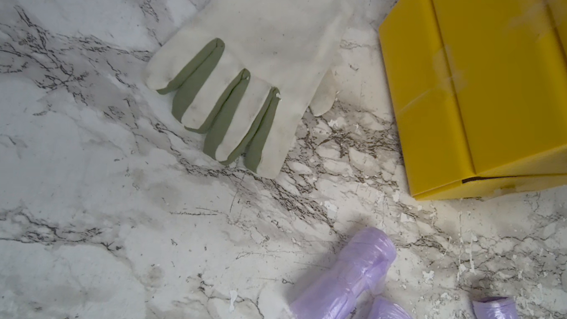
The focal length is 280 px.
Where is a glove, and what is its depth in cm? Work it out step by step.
Location: (243, 64)
Edge pixels: (201, 10), (322, 112)
Size in pixels = sqrt((322 - 201)^2 + (112 - 10)^2) = 158 px
Actual size: about 15.2 cm
Depth = focal length * actual size / size in pixels = 280 * 15.2 / 158 = 26.9 cm
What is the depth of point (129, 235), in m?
0.22
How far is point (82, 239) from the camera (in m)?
0.21
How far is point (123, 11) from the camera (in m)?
0.26
